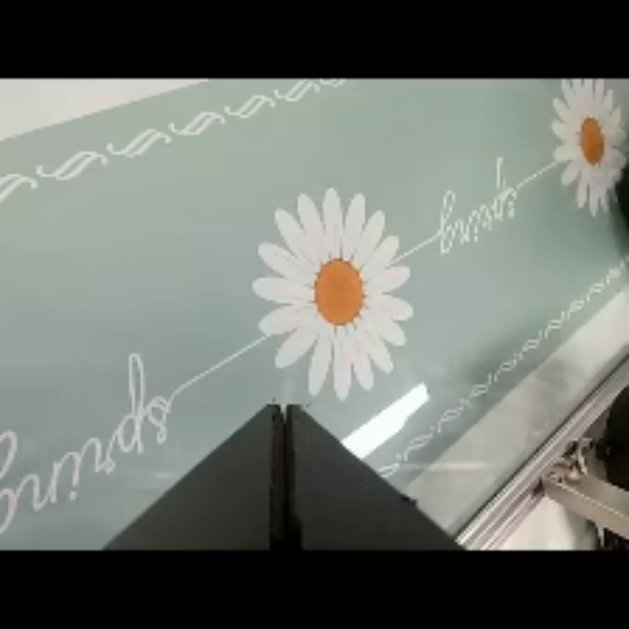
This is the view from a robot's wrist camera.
In camera coordinates, point [304, 186] has a depth of 37.5 centimetres.
In camera coordinates, point [532, 355] has a depth of 50.3 centimetres.
In camera coordinates, point [68, 360] has a depth of 29.4 centimetres.
In camera coordinates, point [80, 183] has a depth of 29.8 centimetres.
In camera coordinates, point [37, 223] has a depth of 28.7 centimetres.
